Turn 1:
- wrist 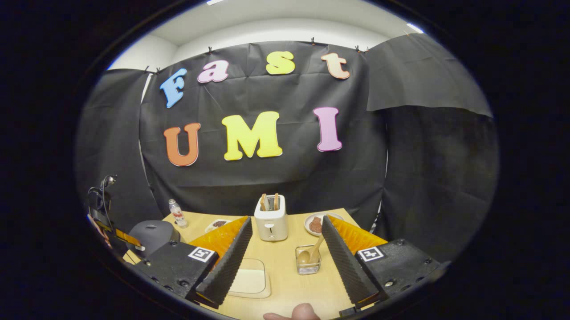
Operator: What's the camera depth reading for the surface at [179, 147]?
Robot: The surface at [179, 147] sits 761 millimeters from the camera.
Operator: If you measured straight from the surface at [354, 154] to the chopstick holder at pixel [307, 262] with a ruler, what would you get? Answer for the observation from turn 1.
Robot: Between the surface at [354, 154] and the chopstick holder at pixel [307, 262], the distance is 789 millimeters.
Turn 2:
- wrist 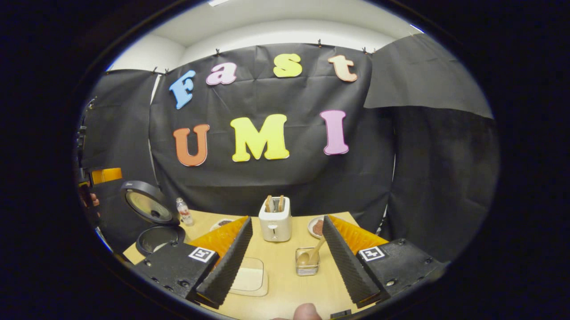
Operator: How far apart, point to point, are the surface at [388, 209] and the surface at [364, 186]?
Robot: From the surface at [388, 209] to the surface at [364, 186] it is 335 millimeters.
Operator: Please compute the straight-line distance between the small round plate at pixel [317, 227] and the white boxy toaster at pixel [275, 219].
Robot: The real-world distance between the small round plate at pixel [317, 227] and the white boxy toaster at pixel [275, 219] is approximately 240 millimeters.
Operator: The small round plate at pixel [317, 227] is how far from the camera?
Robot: Seen from the camera, the small round plate at pixel [317, 227] lies at a depth of 615 millimeters.
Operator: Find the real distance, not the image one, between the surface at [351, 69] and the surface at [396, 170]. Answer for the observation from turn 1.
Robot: The real-world distance between the surface at [351, 69] and the surface at [396, 170] is approximately 953 millimeters.
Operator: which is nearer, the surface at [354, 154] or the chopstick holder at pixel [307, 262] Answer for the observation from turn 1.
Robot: In the depth comparison of the surface at [354, 154] and the chopstick holder at pixel [307, 262], the closer one is the chopstick holder at pixel [307, 262].
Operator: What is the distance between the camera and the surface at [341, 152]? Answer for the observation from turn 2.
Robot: The distance from the camera to the surface at [341, 152] is 852 millimeters.
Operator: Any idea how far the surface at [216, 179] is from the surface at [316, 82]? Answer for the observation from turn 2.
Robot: A string stretched from the surface at [216, 179] to the surface at [316, 82] would measure 1021 millimeters.
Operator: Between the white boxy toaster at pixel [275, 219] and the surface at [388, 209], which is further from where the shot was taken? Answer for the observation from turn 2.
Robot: Measured from the camera, the farther of the surface at [388, 209] and the white boxy toaster at pixel [275, 219] is the surface at [388, 209].
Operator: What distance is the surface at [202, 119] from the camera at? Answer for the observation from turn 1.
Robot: The scene depth at the surface at [202, 119] is 776 millimeters.
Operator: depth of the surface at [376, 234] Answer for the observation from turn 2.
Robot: Relative to the camera, the surface at [376, 234] sits at a depth of 888 millimeters.
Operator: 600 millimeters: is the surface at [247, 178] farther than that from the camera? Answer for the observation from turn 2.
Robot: Yep.
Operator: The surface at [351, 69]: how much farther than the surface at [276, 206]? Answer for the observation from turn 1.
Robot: The distance from the camera to the surface at [351, 69] exceeds that to the surface at [276, 206] by 242 millimeters.
